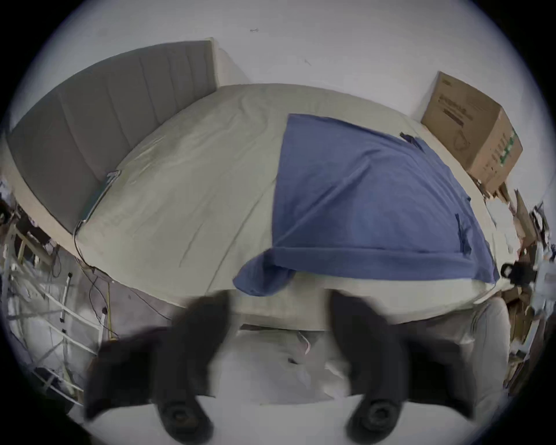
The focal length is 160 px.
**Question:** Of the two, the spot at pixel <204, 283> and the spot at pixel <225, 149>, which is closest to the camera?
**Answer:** The spot at pixel <204, 283>

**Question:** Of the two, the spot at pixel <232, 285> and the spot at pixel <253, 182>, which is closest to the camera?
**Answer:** The spot at pixel <232, 285>

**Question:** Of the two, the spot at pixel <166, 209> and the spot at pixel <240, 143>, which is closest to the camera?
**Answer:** The spot at pixel <166, 209>

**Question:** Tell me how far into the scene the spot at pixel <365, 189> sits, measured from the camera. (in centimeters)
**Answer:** Approx. 26.6 centimetres

